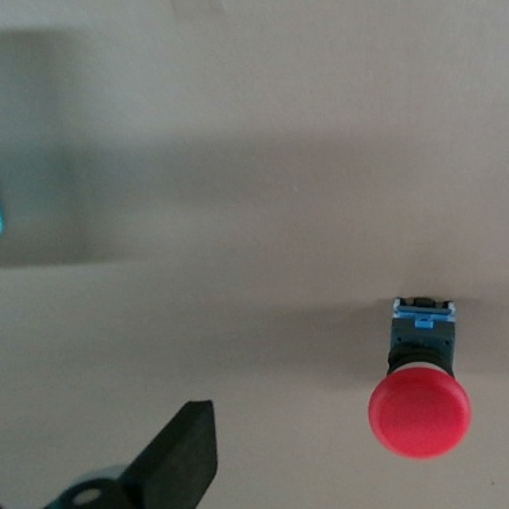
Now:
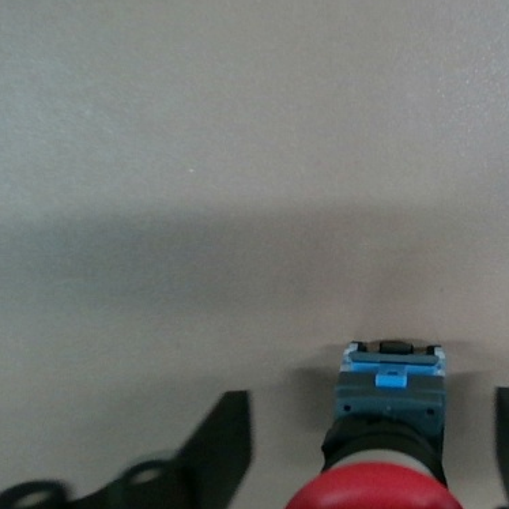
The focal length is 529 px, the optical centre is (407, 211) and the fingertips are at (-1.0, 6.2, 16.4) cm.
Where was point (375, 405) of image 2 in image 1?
[415, 338]
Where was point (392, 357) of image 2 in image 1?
[422, 309]
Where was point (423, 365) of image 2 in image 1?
[442, 314]
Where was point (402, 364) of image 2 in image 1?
[428, 313]
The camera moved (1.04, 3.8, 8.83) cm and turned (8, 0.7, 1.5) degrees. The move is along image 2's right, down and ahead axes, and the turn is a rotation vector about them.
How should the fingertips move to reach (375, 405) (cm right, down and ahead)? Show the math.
In image 1: (415, 338)
Lens distortion: small
With the camera's turn undone = (415, 338) rotated by (-8, -0.7, -1.5) degrees = (413, 419)
Parallax in x = 413 − 375 = 38 px
Pixels from centre = 413 − 407 = 6 px
Depth = (focal length × move right − pixels from centre × move ahead) ÷ parallax = (529 × 1.04 − 6 × 8.83) ÷ 38 = (550.16 − 52.98) ÷ 38 = 497.18 ÷ 38 = 13.1 cm
Right of the camera = (x − centre x) × depth ÷ focal length = (375 − 407) × 13.1 ÷ 529 = -0.8 cm
Down from the camera = (y − centre y) × depth ÷ focal length = (405 − 211) × 13.1 ÷ 529 = 4.8 cm
Offset = (right, down, depth) − fingertips = (-0.8, 4.8, 13.1) − (-1.0, 6.2, 16.4) = (0.2, -1.4, -3.3) cm
If I closed now, would that point be between the fingertips? maybe
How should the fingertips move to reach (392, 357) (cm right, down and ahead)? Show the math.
In image 1: (422, 309)
Lens distortion: small
With the camera's turn undone = (422, 309) rotated by (-8, -0.7, -1.5) degrees = (420, 388)
Parallax in y = 388 − 357 = 31 px
Pixels from centre = 388 − 211 = 177 px
Depth = (focal length × move down − pixels from centre × move ahead) ÷ parallax = (529 × 3.8 − 177 × 8.83) ÷ 31 = (2010.2 − 1562.91) ÷ 31 = 447.29 ÷ 31 = 14.4 cm
Right of the camera = (x − centre x) × depth ÷ focal length = (392 − 407) × 14.4 ÷ 529 = -0.4 cm
Down from the camera = (y − centre y) × depth ÷ focal length = (357 − 211) × 14.4 ÷ 529 = 4.0 cm
Offset = (right, down, depth) − fingertips = (-0.4, 4.0, 14.4) − (-1.0, 6.2, 16.4) = (0.6, -2.2, -2.0) cm
If I closed now, would that point be between the fingertips? no
